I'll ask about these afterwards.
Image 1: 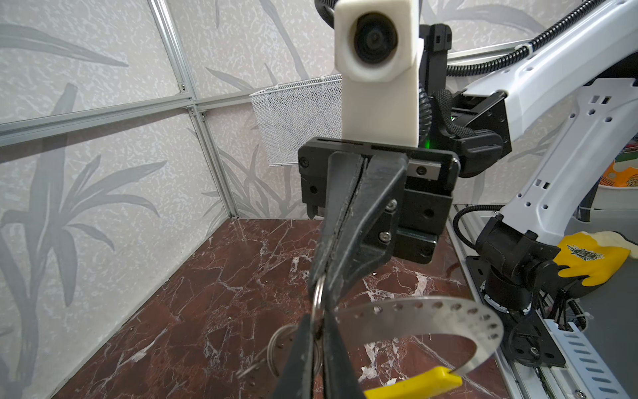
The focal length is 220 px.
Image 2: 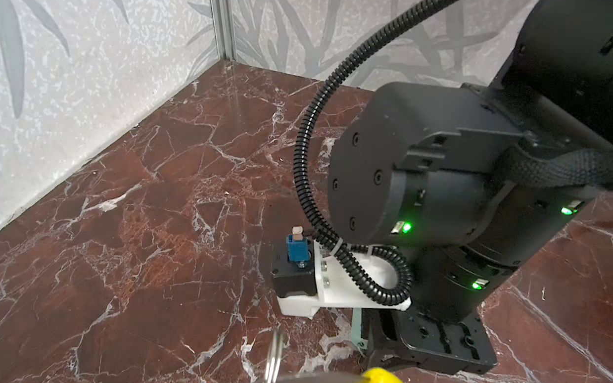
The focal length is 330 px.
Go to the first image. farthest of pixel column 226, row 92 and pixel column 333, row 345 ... pixel column 226, row 92
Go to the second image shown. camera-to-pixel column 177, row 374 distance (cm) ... 28.8
